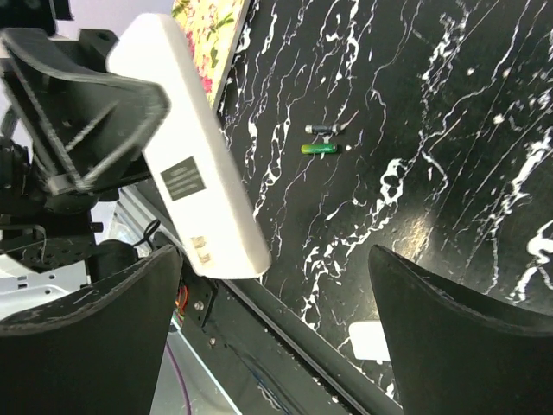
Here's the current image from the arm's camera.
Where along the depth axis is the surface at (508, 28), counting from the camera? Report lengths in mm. Approx. 263 mm.
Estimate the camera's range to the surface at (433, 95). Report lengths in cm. Approx. 30.0 cm.
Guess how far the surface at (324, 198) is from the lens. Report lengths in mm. Approx. 374 mm.
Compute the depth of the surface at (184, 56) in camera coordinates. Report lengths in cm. Approx. 14.9 cm.
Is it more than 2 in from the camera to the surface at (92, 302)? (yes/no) Yes.
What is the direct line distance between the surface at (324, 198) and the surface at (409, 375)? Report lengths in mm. Approx. 277 mm.
